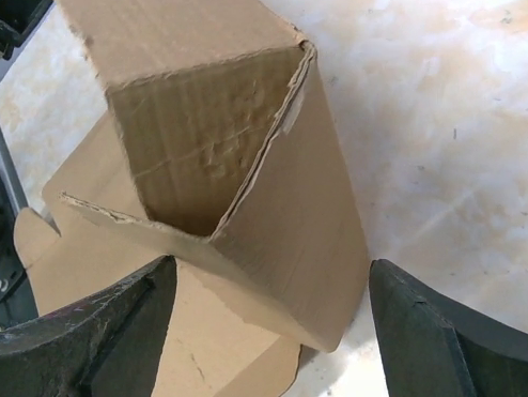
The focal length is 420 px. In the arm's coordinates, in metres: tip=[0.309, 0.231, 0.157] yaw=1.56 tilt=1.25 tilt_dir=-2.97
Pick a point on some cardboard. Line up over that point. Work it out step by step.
Cardboard: pixel (211, 81)
Where the gripper would land: (268, 271)
Offset right in the image: about 0.005 m, after correcting for the viewing angle (in raw pixels, the point is left of the landing spot)
Offset up in the image: about 0.048 m
Image right, in the arm's axes = (cos(yaw), sin(yaw)) = (cos(1.56), sin(1.56)) = (0.011, 1.000)
Image up, in the arm's axes = (-sin(yaw), cos(yaw)) = (-1.000, 0.011)
Move = offset right * image right + offset up * image up = 0.005 * (0.011, 1.000) + 0.048 * (-1.000, 0.011) = (-0.048, 0.006) m
New position = tip + move = (0.309, 0.231) + (-0.048, 0.006) = (0.261, 0.237) m
Length of the move = sqrt((-0.048)^2 + 0.006^2) = 0.048 m
Already lined up (within 0.02 m)? 0.048 >= 0.02, so no
